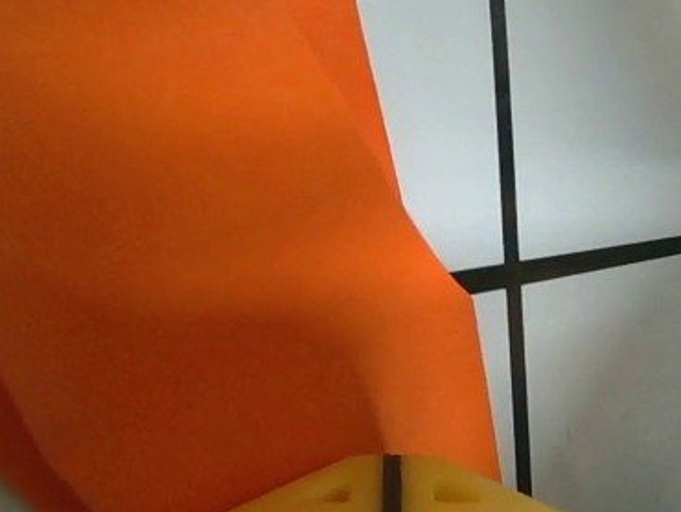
Camera-to-spot at <76, 470> range? (Unit: cm) Number only.

7.0

Looking at this photo, what's the depth of the spot at <69, 133>? (Unit: cm) Number only.

6.4

whats closer to the camera the spot at <391, 161> or the spot at <131, 118>

spot at <131, 118>

How far away from the viewer does the spot at <111, 153> sit? (Unit: cm) Number only.

6.6

Give me the depth of the spot at <83, 96>. (Unit: cm) Number only.

6.4

Estimate the distance that separates the spot at <186, 245> and the spot at <69, 133>. (Unit: cm) Number only.

1.5

Tell me the distance between the spot at <83, 96> and the spot at <76, 470>. (Unit: cm) Number only.

3.5

From the camera, how far is the spot at <186, 245>? (Unit: cm) Number only.

7.1

